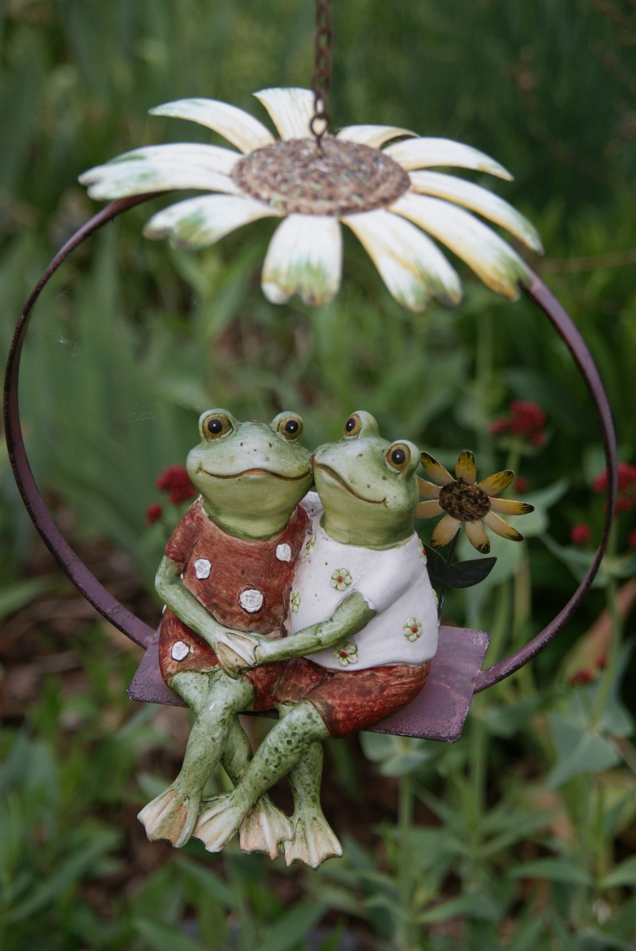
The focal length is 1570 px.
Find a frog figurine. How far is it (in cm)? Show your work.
Location: (342, 616)
Edge pixels: (285, 852), (403, 441)
Size in the image = sqrt((403 - 285)^2 + (852 - 441)^2) = 428 px
Real size ≈ 14.4 cm
Depth = focal length * real size / size in the image = 1570 * 14.4 / 428 = 52.8 cm
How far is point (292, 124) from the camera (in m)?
0.544
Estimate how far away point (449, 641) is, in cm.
58.9
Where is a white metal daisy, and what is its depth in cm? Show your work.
Location: (327, 198)
Edge pixels: (91, 169), (540, 244)
Size in the image = sqrt((540 - 91)^2 + (244 - 169)^2) = 455 px
Real size ≈ 14.4 cm
Depth = focal length * real size / size in the image = 1570 * 14.4 / 455 = 49.7 cm
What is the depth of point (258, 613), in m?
0.541
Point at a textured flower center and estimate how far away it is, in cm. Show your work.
Location: (321, 177)
Edge pixels: (232, 173), (409, 181)
Size in the image = sqrt((409 - 232)^2 + (181 - 173)^2) = 177 px
Real size ≈ 5.6 cm
Depth = focal length * real size / size in the image = 1570 * 5.6 / 177 = 49.7 cm
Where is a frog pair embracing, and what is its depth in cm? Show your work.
Location: (288, 619)
Edge pixels: (242, 847), (353, 414)
Size in the image = sqrt((353 - 242)^2 + (847 - 414)^2) = 447 px
Real size ≈ 15.1 cm
Depth = focal length * real size / size in the image = 1570 * 15.1 / 447 = 53.0 cm
